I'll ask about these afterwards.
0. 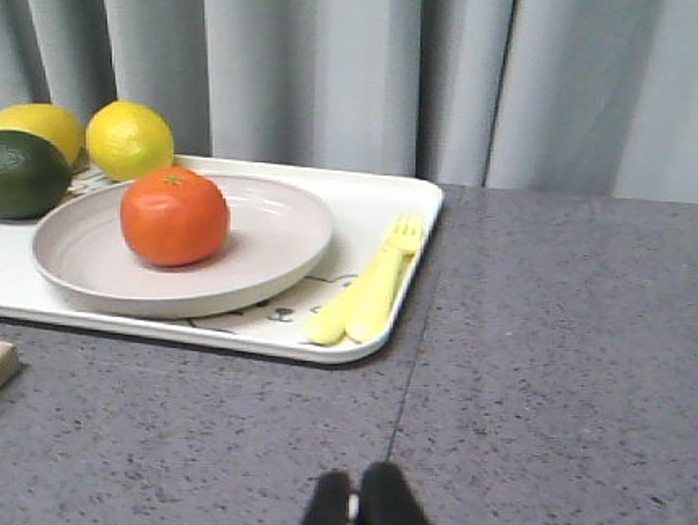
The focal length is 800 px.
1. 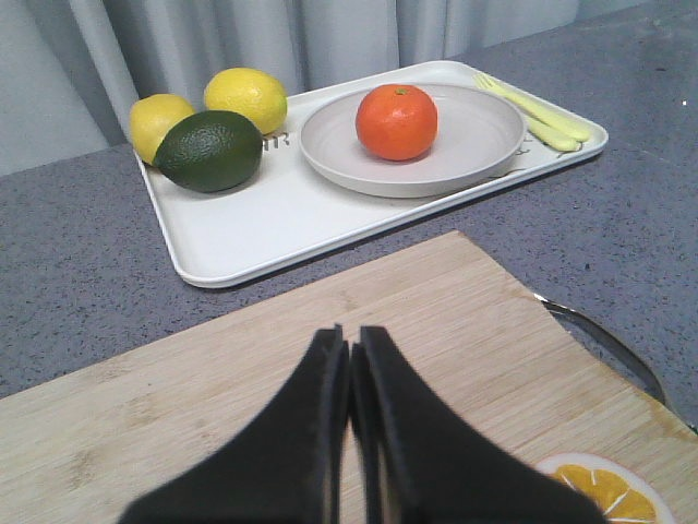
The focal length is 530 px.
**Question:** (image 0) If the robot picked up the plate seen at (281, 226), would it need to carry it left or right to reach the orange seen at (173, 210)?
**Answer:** Left

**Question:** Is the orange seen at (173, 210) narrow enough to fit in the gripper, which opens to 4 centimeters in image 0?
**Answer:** No

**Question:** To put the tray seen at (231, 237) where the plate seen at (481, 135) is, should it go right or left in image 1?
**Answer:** Right

